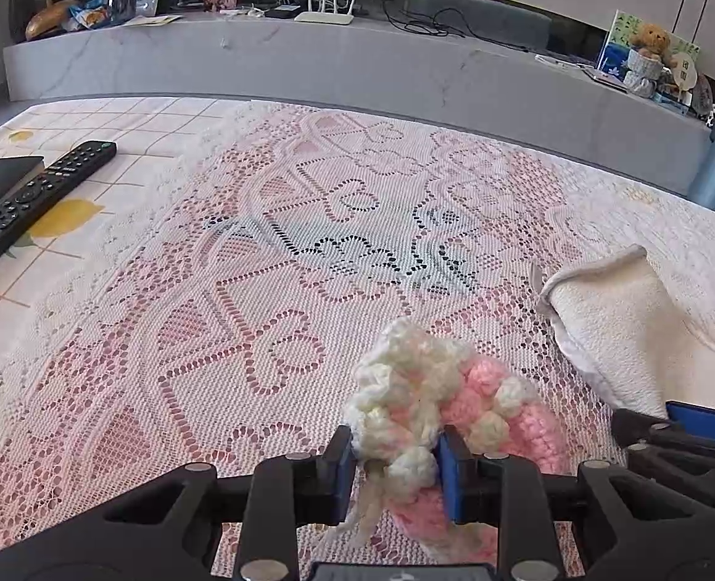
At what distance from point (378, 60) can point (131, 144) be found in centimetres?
125.5

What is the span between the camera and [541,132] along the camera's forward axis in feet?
4.77

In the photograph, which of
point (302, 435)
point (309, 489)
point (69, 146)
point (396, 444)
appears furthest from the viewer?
point (69, 146)

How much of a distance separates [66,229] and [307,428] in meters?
0.23

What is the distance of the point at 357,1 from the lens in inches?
58.62

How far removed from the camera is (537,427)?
151mm

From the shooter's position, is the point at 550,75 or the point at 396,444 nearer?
the point at 396,444

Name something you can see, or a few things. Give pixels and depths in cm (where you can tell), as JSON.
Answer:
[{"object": "lace tablecloth", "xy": [165, 348]}, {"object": "remote", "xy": [17, 212], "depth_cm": 26.4}]

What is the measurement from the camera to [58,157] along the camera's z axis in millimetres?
352

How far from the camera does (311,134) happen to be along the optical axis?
39.3cm

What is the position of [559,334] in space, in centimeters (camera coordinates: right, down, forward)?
(10.8, 2.3, 22.8)

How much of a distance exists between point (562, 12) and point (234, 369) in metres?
1.77

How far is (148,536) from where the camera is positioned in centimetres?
6.4

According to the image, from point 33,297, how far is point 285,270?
157 millimetres

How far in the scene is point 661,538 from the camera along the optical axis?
53mm

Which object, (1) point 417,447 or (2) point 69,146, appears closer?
(1) point 417,447

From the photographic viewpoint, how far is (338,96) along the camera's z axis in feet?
4.99

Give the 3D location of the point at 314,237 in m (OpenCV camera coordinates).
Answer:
(-0.027, -0.033, 0.282)
